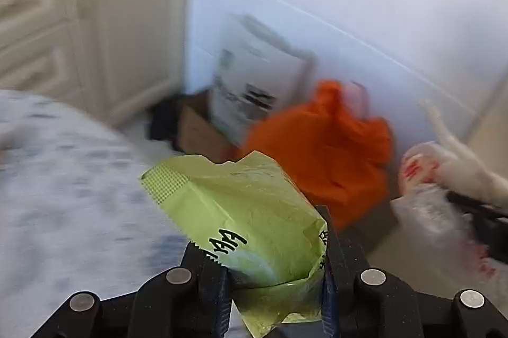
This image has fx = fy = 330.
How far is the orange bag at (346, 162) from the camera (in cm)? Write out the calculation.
Actual size: about 31.3 cm
Edge pixels: (281, 111), (387, 194)
Size in the image = sqrt((387 - 281)^2 + (194 - 111)^2) = 135 px
Distance from the camera = focal length * actual size / size in the image = 330 * 31.3 / 135 = 76.5 cm
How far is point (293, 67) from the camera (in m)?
0.782
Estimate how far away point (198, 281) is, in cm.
7.9
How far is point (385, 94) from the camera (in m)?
0.751
